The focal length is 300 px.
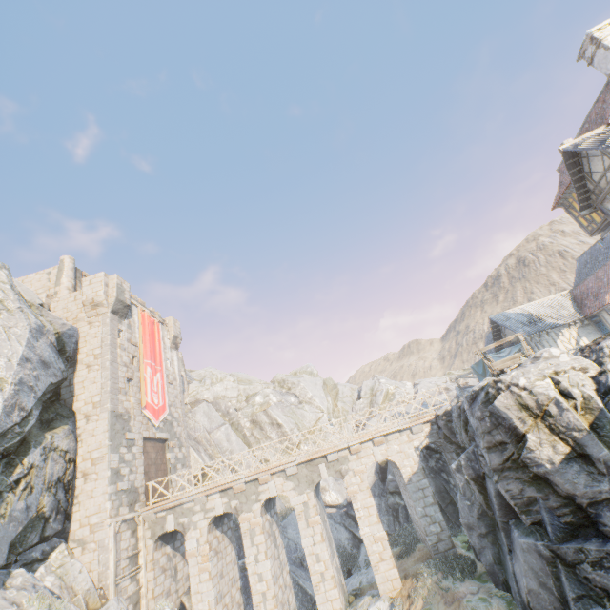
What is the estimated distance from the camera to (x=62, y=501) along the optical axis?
14438mm

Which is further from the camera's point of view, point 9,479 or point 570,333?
point 570,333

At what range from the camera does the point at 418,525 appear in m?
16.3

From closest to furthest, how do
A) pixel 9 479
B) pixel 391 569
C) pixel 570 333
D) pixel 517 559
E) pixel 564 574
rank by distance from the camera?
pixel 564 574, pixel 517 559, pixel 9 479, pixel 391 569, pixel 570 333

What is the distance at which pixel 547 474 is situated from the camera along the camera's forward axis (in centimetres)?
875

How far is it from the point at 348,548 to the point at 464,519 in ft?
49.7

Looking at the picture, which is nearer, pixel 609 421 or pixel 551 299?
pixel 609 421

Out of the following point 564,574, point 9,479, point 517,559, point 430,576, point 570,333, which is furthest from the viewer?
point 570,333

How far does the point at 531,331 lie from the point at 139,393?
3001 centimetres

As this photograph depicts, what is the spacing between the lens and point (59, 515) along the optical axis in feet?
46.0

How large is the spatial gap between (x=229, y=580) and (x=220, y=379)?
875 inches

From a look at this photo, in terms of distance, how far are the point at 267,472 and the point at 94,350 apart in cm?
1294

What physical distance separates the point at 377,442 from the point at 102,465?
48.2 ft

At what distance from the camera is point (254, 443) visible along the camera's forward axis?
106ft

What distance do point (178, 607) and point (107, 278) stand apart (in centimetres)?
2013

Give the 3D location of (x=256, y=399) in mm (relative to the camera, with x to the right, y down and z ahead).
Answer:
(-5755, 11340, 36469)

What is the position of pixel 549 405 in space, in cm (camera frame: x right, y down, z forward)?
(703, 289, 877)

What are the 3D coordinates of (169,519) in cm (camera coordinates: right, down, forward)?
(-742, 1174, 1666)

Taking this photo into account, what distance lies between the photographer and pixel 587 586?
26.1 ft

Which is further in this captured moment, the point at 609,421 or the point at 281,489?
the point at 281,489

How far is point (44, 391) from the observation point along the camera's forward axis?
1514 cm

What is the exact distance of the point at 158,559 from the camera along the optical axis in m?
16.5

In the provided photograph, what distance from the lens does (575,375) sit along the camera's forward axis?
8.74m
